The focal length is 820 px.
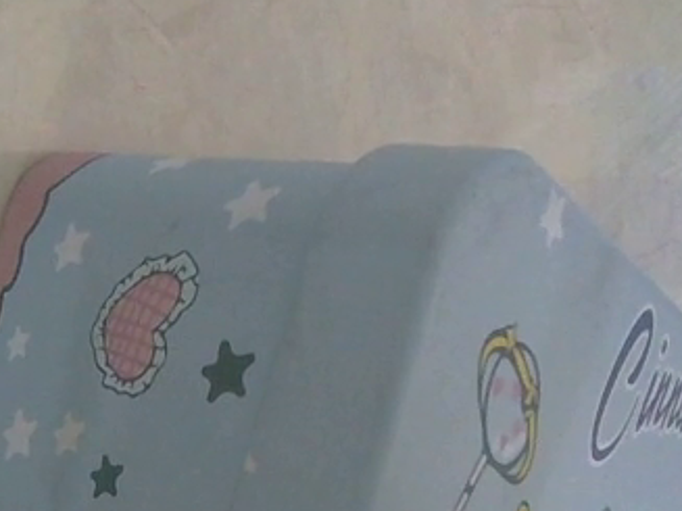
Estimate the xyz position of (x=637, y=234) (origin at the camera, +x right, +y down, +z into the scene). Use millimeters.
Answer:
(120, -8, 358)

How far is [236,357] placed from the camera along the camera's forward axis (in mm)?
84

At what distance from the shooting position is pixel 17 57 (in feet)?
0.390

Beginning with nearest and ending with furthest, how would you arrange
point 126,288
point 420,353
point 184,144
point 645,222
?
point 420,353 < point 126,288 < point 184,144 < point 645,222

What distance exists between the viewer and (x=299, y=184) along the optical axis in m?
0.089

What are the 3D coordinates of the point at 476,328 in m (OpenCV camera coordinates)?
(0.013, 0.007, 0.082)

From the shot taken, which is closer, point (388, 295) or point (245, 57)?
point (388, 295)

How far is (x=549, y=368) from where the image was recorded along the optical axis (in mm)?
96

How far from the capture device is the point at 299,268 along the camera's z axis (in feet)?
0.274

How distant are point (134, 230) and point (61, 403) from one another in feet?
0.077

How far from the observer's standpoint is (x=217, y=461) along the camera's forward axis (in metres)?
0.081

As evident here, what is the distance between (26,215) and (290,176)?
0.153ft

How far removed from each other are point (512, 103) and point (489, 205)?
0.177 meters

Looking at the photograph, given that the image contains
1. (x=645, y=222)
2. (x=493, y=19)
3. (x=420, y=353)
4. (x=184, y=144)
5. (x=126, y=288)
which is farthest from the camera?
(x=645, y=222)

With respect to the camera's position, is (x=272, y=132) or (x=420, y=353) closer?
(x=420, y=353)

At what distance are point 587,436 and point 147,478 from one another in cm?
5.7

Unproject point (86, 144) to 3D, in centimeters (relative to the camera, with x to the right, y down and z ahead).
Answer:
(-4.1, -1.8, 13.0)

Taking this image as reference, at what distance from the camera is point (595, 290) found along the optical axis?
0.344 feet

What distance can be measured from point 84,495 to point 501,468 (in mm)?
47

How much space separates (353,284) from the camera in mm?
79

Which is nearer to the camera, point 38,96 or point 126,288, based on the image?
point 126,288

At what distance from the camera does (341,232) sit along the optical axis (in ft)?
0.270

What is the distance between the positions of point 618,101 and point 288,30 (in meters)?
0.188
